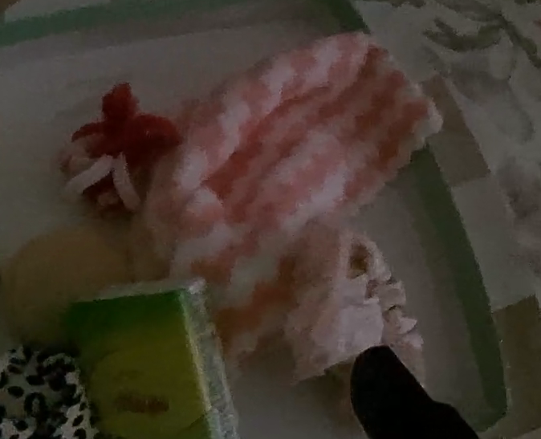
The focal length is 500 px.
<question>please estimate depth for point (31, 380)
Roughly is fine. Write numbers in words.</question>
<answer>fourteen centimetres</answer>
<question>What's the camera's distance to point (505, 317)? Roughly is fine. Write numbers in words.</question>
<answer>twenty-two centimetres</answer>
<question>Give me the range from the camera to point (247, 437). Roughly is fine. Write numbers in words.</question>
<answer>eighteen centimetres</answer>
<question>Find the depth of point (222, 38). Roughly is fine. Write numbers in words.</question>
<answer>twenty-four centimetres</answer>
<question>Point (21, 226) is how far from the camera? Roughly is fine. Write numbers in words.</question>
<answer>eighteen centimetres</answer>
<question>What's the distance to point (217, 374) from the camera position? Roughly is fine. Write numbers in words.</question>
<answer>fourteen centimetres</answer>
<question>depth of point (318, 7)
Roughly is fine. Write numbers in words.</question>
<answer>twenty-five centimetres</answer>
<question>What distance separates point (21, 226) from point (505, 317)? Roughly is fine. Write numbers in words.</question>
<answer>twenty-three centimetres</answer>
